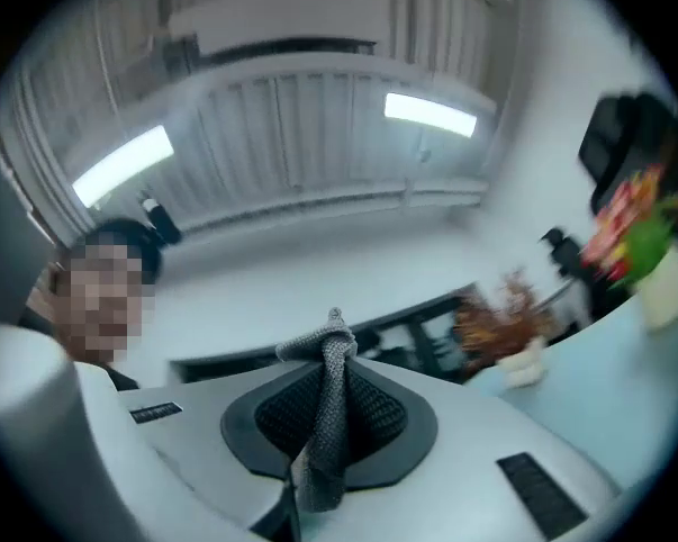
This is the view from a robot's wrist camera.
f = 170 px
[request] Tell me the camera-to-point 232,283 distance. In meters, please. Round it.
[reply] 1.8 m.
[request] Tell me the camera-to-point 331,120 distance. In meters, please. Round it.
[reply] 1.5 m.
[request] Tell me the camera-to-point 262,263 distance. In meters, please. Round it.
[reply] 2.0 m.
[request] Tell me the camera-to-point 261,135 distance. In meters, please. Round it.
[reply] 1.5 m.
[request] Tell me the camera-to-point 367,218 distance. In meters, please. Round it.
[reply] 2.6 m.
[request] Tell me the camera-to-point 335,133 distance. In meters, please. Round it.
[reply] 1.7 m.
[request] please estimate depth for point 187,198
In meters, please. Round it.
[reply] 1.7 m.
